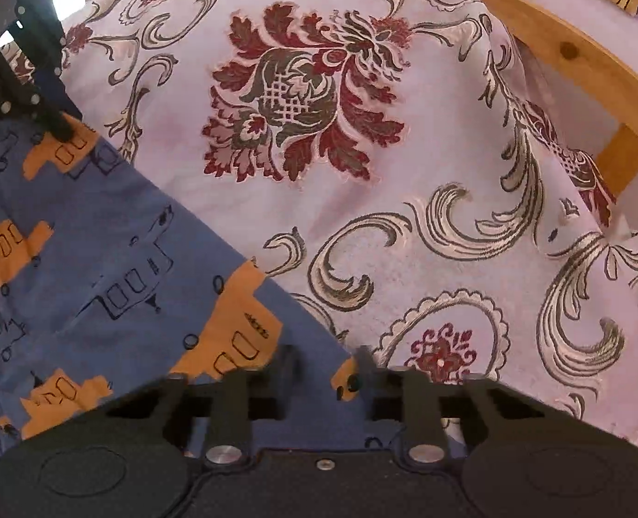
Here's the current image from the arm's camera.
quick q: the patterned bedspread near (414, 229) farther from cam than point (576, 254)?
yes
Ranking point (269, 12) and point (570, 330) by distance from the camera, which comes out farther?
point (269, 12)
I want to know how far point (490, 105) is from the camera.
18.5 centimeters
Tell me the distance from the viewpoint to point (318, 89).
22.1 centimeters
